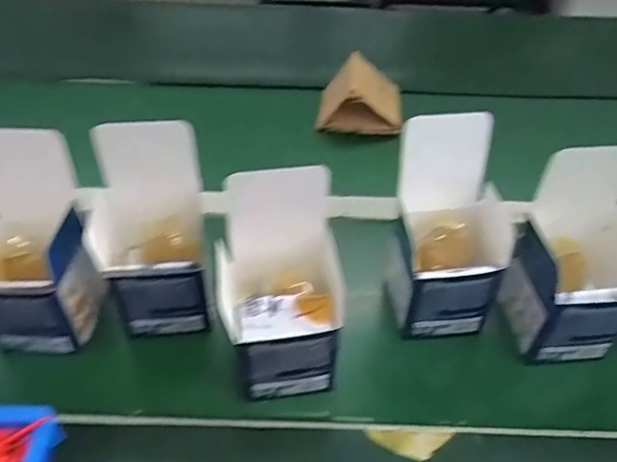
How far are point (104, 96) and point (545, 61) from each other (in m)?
1.227

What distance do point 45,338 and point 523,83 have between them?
1.540 metres

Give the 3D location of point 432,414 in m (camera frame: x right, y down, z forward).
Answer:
(0.127, 0.186, 0.537)

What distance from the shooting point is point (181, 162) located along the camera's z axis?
0.460 m

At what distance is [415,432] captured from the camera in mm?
438

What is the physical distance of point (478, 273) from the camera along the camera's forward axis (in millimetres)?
449

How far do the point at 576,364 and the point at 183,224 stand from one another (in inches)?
15.37

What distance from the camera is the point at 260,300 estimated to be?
42.5 cm

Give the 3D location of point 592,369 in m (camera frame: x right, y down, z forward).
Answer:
(0.270, 0.132, 0.503)

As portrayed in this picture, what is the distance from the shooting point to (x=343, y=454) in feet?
1.424

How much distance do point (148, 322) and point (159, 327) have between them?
11mm

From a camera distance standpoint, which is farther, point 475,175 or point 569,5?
point 569,5

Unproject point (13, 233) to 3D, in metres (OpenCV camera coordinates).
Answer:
(-0.271, 0.002, 0.486)

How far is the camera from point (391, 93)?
753 mm

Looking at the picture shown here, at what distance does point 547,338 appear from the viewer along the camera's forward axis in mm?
459

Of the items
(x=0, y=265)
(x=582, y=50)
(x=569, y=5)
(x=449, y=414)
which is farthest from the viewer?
(x=569, y=5)

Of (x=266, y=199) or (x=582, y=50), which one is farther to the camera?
(x=582, y=50)

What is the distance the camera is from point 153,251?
484 mm

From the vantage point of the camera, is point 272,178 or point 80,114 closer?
point 272,178

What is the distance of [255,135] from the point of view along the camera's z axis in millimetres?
923

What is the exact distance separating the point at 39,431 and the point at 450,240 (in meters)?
0.368

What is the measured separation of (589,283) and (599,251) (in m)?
0.037

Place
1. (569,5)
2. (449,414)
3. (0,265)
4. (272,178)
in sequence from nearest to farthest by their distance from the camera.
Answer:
(272,178)
(0,265)
(449,414)
(569,5)
